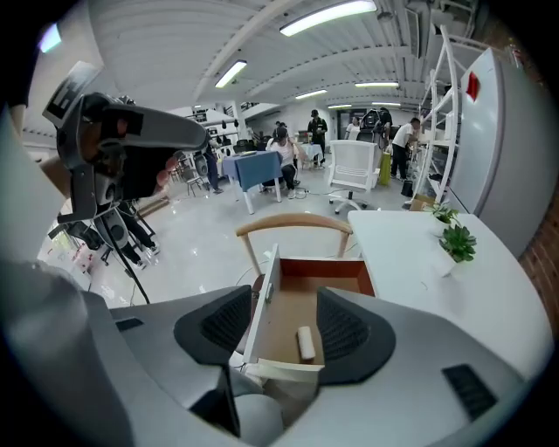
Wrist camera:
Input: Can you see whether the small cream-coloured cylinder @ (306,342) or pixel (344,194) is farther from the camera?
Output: pixel (344,194)
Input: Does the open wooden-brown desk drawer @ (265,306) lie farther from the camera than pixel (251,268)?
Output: no
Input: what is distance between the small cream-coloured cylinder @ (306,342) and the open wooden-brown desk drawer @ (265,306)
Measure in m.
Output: 0.156 m
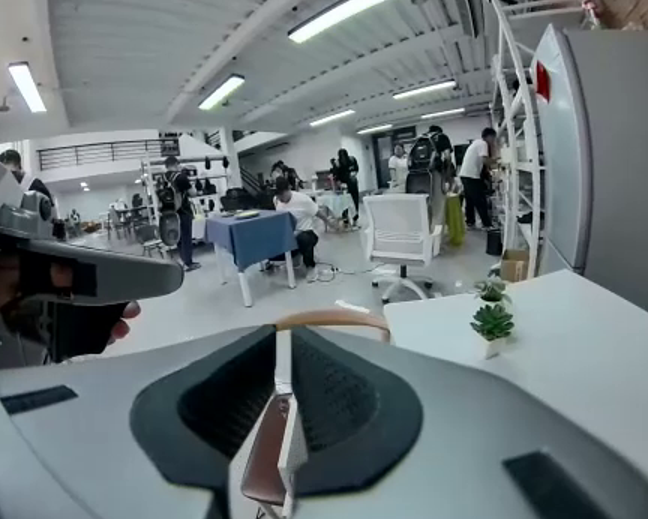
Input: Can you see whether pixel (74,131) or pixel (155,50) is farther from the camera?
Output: pixel (74,131)
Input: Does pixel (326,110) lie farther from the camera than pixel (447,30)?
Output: yes
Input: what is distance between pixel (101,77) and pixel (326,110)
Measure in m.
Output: 4.518 m
